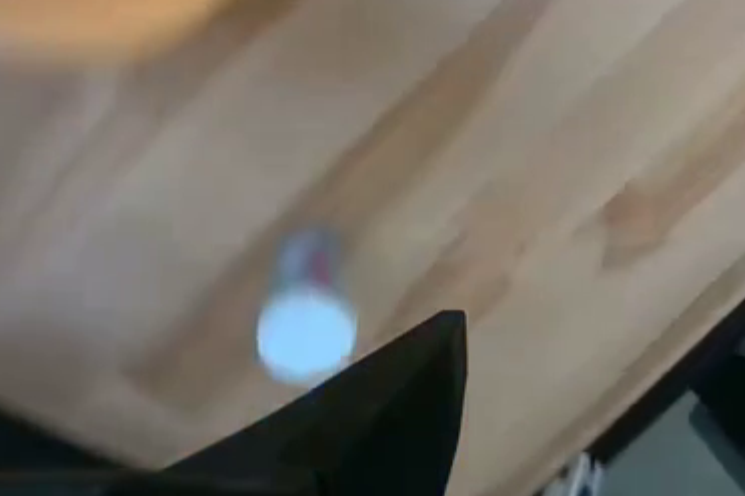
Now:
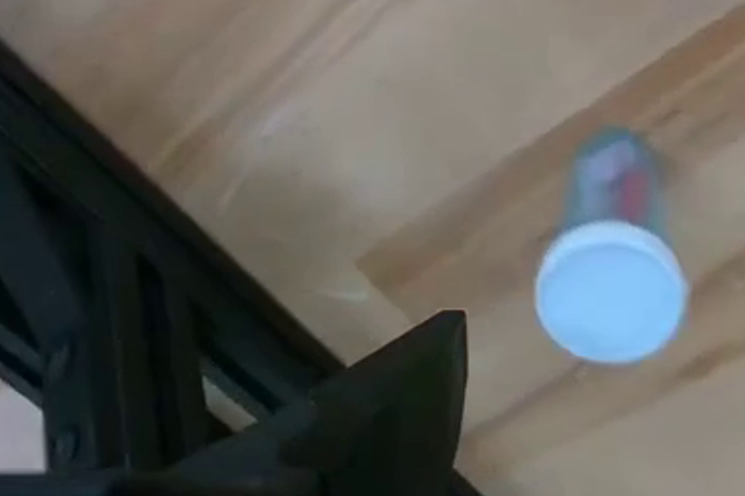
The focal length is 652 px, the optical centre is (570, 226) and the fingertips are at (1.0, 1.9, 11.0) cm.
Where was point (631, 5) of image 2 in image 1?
[287, 147]
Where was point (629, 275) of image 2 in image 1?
[315, 323]
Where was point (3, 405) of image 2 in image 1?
out of view
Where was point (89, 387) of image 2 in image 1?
out of view
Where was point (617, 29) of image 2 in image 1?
[282, 163]
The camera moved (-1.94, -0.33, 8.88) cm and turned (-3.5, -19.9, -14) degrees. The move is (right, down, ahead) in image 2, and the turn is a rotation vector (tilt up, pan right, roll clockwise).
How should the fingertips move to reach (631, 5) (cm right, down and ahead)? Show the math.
In image 1: (287, 147)
Lens distortion: small
Without the rotation = (287, 147) rotated by (3.5, 19.9, 14) degrees = (555, 78)
Disparity in x = 555 - 631 = -76 px
Pixels from centre = 555 - 570 = -15 px
Depth = (focal length · move right - pixels from centre · move ahead) / disparity = (652 · (-1.94) - (-15) · 8.88) / (-76) = (-1264.88 - (-133.2)) / (-76) = -1131.68 / (-76) = 14.9 cm
Right of the camera = (x - centre x) · depth / focal length = (631 - 570) · 14.9 / 652 = 1.4 cm
Down from the camera = (y - centre y) · depth / focal length = (5 - 226) · 14.9 / 652 = -5.1 cm
Offset = (right, down, depth) - fingertips = (1.4, -5.1, 14.9) - (1.0, 1.9, 11.0) = (0.4, -7.0, 3.9) cm
Would closing now pinch that exact spot? no
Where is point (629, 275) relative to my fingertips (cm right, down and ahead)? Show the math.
In image 1: (315, 323)
Lens distortion: small
Without the rotation = (315, 323) rotated by (3.5, 19.9, 14) degrees = (542, 244)
Disparity in x = 542 - 629 = -87 px
Pixels from centre = 542 - 570 = -28 px
Depth = (focal length · move right - pixels from centre · move ahead) / disparity = (652 · (-1.94) - (-28) · 8.88) / (-87) = (-1264.88 - (-248.64)) / (-87) = -1016.24 / (-87) = 11.7 cm
Right of the camera = (x - centre x) · depth / focal length = (629 - 570) · 11.7 / 652 = 1.1 cm
Down from the camera = (y - centre y) · depth / focal length = (275 - 226) · 11.7 / 652 = 0.9 cm
Offset = (right, down, depth) - fingertips = (1.1, 0.9, 11.7) - (1.0, 1.9, 11.0) = (0.1, -1.0, 0.7) cm
Would closing now pinch that exact spot? maybe
